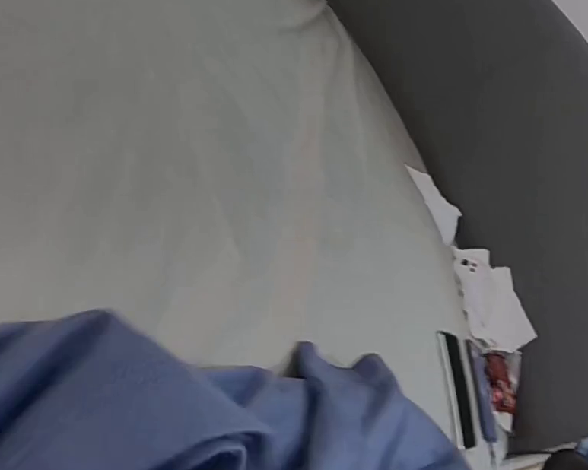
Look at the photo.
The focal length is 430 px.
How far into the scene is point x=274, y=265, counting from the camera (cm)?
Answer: 28.5
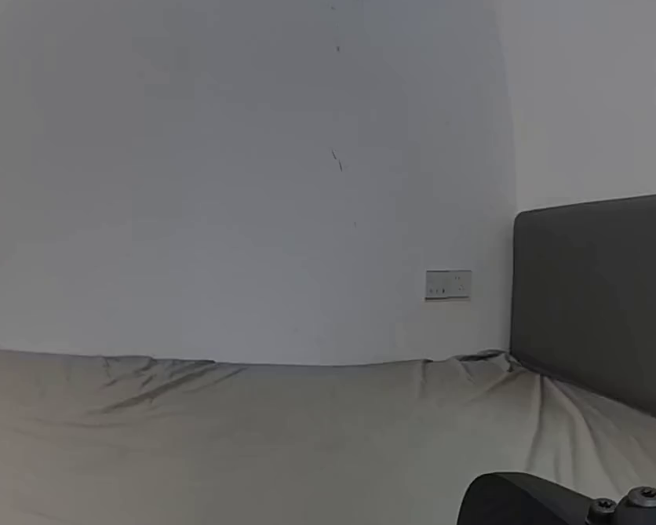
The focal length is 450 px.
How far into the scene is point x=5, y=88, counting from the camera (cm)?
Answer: 116.6
